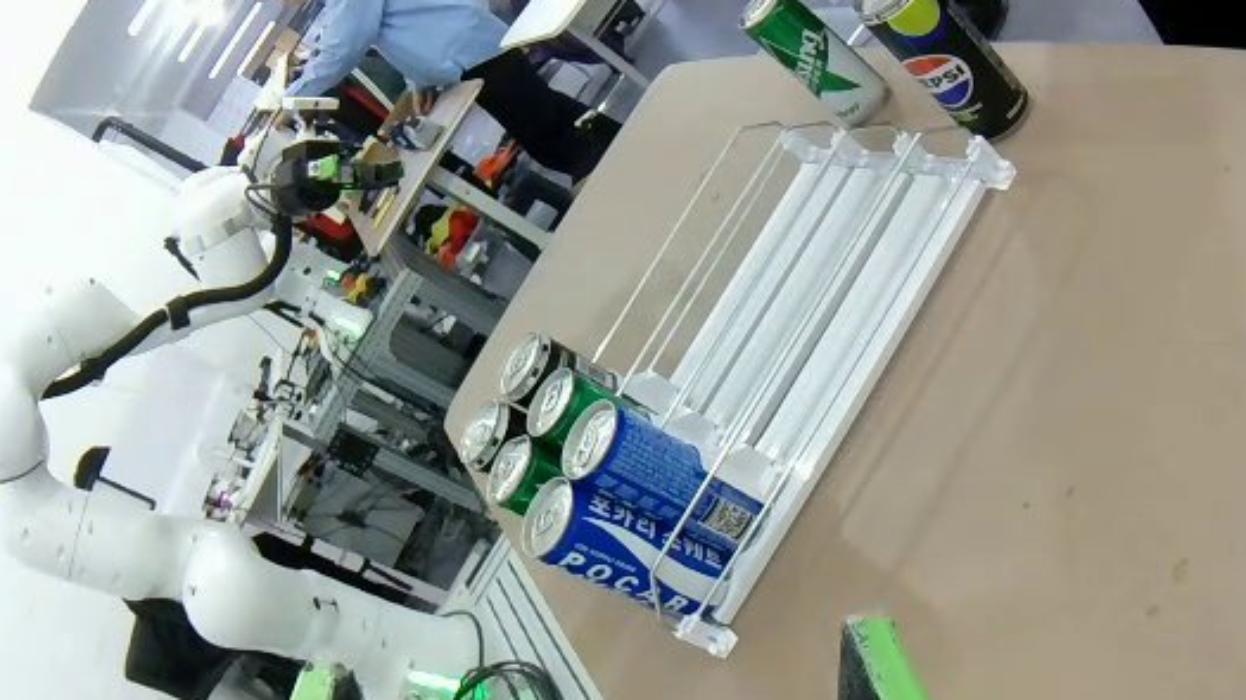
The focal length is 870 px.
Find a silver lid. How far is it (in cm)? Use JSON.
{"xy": [549, 513], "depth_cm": 51.5}
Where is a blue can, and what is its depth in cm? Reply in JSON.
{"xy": [627, 459], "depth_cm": 50.0}
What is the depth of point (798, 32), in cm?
63.4
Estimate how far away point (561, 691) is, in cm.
93.1
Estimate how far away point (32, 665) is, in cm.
228.1
